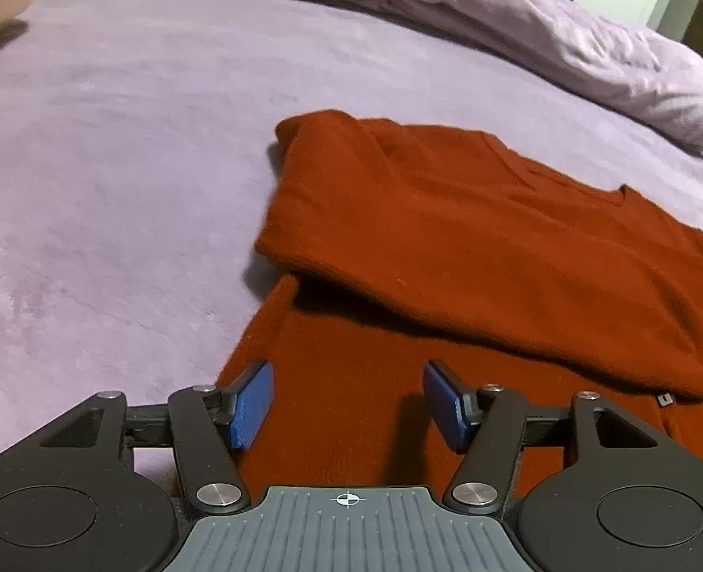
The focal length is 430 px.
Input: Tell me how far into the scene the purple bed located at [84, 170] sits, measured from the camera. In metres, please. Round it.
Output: ~0.23 m.
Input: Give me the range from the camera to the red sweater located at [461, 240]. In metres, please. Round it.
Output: ~0.24 m.
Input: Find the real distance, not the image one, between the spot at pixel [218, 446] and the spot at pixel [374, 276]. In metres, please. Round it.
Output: ~0.12 m.
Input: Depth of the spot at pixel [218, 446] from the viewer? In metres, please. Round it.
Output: ~0.08 m.
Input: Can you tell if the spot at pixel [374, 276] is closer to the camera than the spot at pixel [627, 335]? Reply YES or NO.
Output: YES.
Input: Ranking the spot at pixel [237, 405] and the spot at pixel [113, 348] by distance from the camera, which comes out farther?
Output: The spot at pixel [113, 348].
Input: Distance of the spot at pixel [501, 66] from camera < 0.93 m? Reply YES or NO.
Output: YES.
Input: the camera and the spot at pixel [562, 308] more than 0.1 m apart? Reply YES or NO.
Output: YES.
